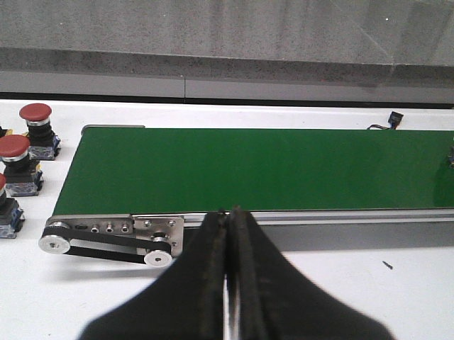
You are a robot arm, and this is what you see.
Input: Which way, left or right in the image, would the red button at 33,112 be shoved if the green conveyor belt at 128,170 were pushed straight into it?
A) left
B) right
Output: A)
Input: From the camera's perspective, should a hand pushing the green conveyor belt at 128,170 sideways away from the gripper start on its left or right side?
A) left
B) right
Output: B)
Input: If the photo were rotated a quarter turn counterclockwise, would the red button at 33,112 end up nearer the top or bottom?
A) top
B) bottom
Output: B)
